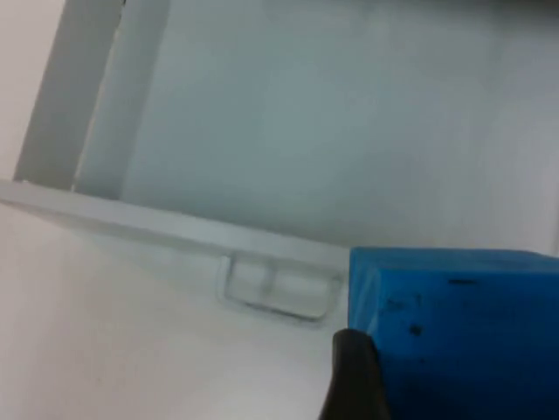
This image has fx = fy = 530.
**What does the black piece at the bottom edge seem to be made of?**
It seems to be made of black plastic or rubber.

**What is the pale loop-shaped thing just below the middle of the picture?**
It is a handle on the front of a drawer.

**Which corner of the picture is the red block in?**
The block isn't red; it is a blue one in the lower right corner.

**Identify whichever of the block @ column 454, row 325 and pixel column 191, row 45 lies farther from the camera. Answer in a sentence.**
When the block @ column 454, row 325 and pixel column 191, row 45 are compared by camera distance, the farther is pixel column 191, row 45.

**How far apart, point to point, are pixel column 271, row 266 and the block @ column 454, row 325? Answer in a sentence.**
Pixel column 271, row 266 and the block @ column 454, row 325 sit about 0.227 m from each other.

